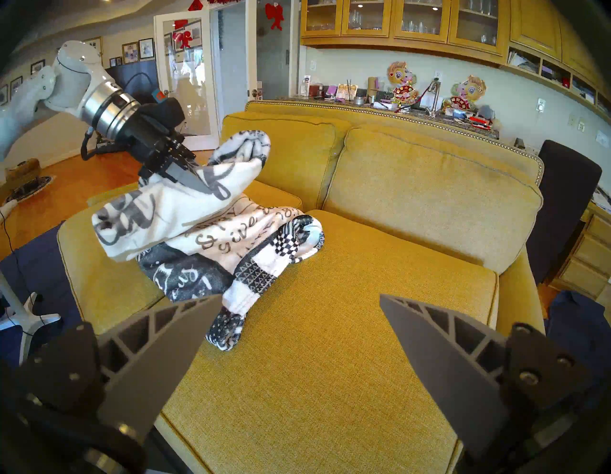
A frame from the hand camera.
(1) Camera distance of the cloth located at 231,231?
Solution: Close to 45.8 centimeters.
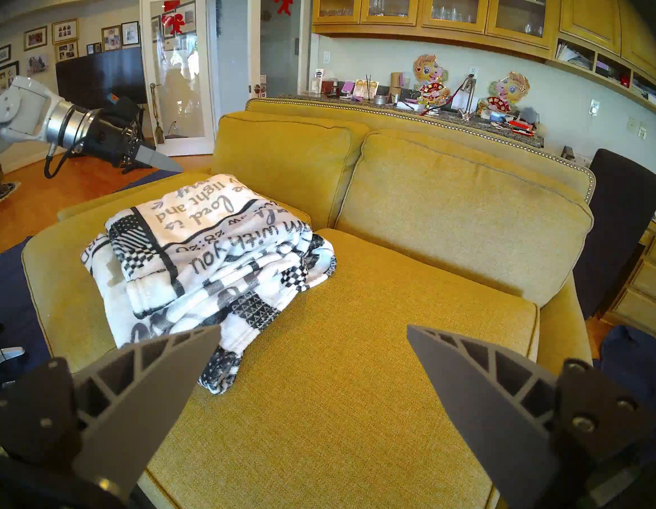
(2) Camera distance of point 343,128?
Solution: Close to 83.9 centimeters.
